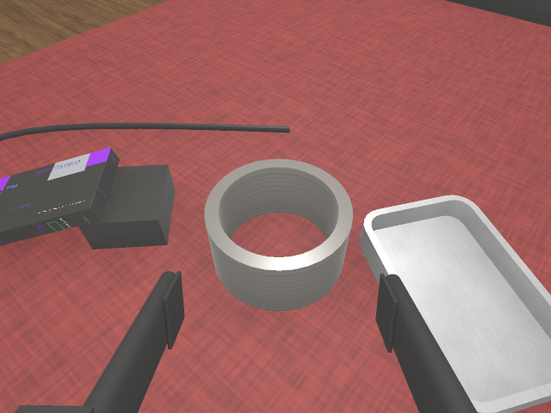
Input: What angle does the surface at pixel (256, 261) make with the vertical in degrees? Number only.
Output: 90
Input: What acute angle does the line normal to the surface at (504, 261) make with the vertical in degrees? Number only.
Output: 90
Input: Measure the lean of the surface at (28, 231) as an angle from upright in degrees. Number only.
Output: 0
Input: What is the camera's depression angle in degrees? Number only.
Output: 48
